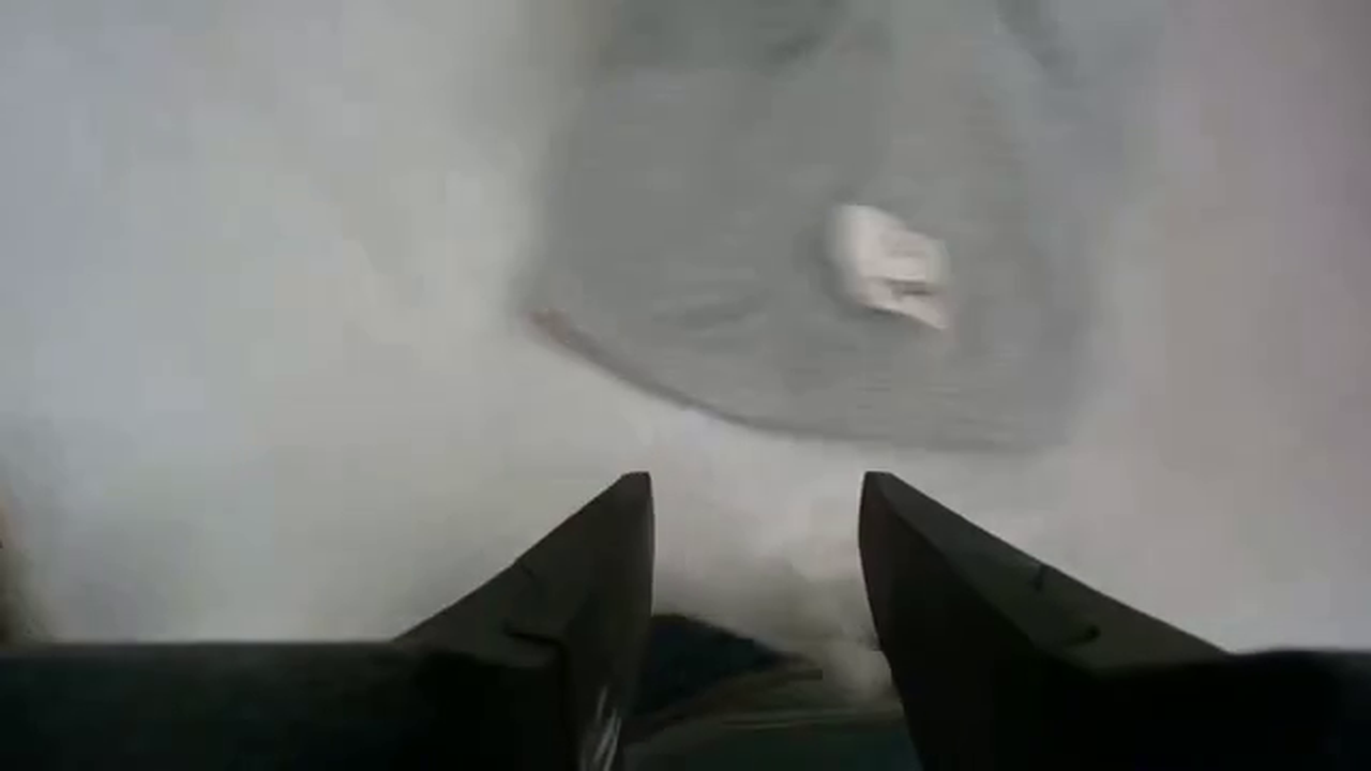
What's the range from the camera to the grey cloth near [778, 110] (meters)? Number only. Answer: 0.249
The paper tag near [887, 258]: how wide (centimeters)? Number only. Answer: 3.2
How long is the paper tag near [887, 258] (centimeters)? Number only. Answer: 4.6
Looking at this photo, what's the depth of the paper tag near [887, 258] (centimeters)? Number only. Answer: 25.3
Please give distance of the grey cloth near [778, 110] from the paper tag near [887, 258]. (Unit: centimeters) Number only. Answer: 6.6
